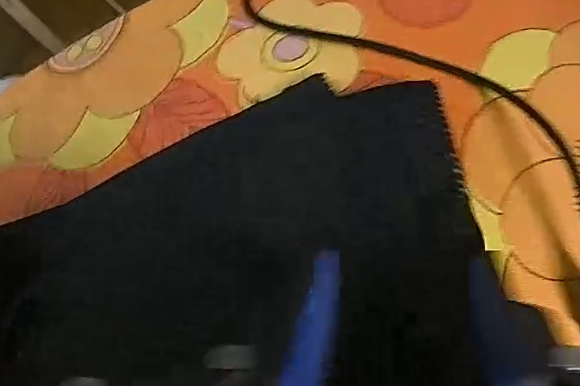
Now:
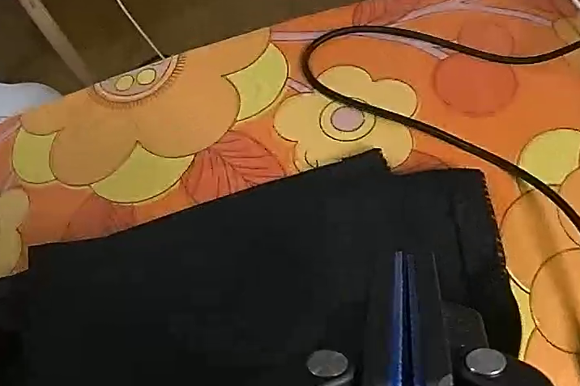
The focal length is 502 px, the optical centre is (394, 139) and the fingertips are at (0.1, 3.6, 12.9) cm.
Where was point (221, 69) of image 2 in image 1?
[164, 21]
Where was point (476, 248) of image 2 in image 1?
[430, 167]
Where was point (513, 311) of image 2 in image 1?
[477, 237]
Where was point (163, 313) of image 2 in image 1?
[112, 275]
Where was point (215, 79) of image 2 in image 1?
[158, 32]
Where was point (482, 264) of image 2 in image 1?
[437, 184]
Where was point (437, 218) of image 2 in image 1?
[386, 139]
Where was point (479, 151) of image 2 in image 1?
[432, 63]
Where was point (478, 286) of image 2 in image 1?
[432, 209]
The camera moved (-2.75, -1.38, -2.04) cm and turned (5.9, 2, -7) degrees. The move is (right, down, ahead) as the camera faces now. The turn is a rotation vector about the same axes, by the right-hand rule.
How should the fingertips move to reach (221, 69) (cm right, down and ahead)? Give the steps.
In image 1: (164, 21)
Lens distortion: too large to triangulate
Estimated depth ≈ 25.8 cm
Right of the camera ≈ -9.3 cm
Down from the camera ≈ -3.8 cm
Offset = (right, down, depth) - fingertips = (-9.3, -3.8, 25.8) - (0.1, 3.6, 12.9) = (-9.4, -7.4, 12.9) cm
Between the fingers? no
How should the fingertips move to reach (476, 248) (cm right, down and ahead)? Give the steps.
In image 1: (430, 167)
Lens distortion: small
Corrected for the turn = (430, 167) rotated by (-5.9, -2, 7) degrees = (406, 222)
Shift in x = 406 - 476 = -70 px
Pixels from centre = 406 - 394 = 12 px
Depth = (focal length × move right - pixels from centre × move ahead) / shift = (502 × (-2.75) - 12 × (-2.04)) / (-70) = (-1380.5 - (-24.48)) / (-70) = -1356.02 / (-70) = 19.4 cm
Right of the camera ≈ 3.3 cm
Down from the camera ≈ 4.3 cm
Offset = (right, down, depth) - fingertips = (3.3, 4.3, 19.4) - (0.1, 3.6, 12.9) = (3.2, 0.7, 6.5) cm
Between the fingers? no
